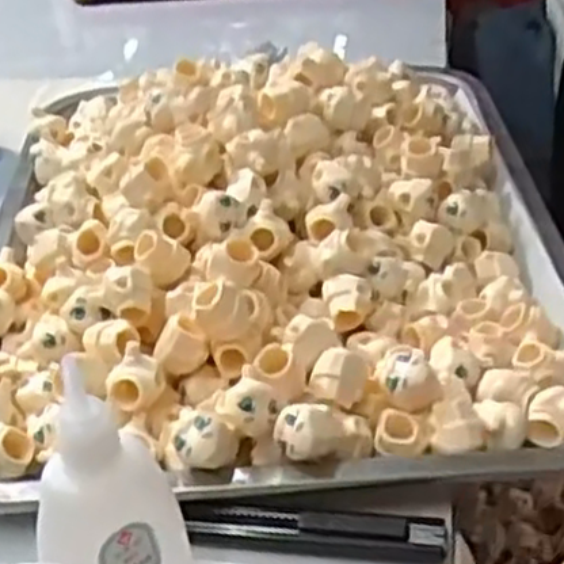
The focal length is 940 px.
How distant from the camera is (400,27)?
791 millimetres

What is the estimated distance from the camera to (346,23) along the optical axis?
78.9cm

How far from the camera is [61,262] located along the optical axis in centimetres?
39.3

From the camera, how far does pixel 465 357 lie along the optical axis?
0.358 m

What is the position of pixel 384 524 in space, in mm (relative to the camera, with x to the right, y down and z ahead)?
(34, 79, 303)

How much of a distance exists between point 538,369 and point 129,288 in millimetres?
157

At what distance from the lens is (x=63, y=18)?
2.855 feet

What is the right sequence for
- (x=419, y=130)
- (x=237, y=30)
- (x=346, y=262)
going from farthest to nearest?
(x=237, y=30)
(x=419, y=130)
(x=346, y=262)

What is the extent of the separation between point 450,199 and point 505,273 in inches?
1.69

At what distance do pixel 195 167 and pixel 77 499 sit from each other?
19.7 cm

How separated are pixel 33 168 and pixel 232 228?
150mm

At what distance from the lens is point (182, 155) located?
0.415m

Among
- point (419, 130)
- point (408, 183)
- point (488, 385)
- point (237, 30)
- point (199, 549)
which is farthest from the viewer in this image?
point (237, 30)

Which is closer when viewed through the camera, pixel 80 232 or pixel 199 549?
pixel 199 549

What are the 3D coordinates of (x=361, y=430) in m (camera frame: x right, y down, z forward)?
(0.028, 0.052, 0.330)

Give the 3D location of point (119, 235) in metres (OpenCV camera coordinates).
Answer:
(-0.065, -0.018, 0.385)

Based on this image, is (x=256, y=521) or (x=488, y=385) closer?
(x=256, y=521)

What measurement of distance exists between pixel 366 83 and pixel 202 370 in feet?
0.621

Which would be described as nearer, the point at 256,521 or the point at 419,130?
the point at 256,521

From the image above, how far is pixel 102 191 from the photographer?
426mm

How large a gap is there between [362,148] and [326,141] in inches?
0.73

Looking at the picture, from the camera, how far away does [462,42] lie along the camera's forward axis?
1028mm

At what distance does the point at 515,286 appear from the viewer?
400 millimetres
